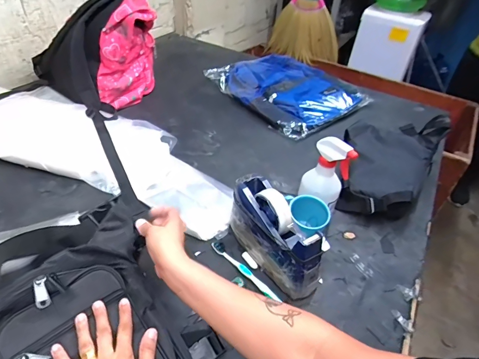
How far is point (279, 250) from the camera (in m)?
0.543
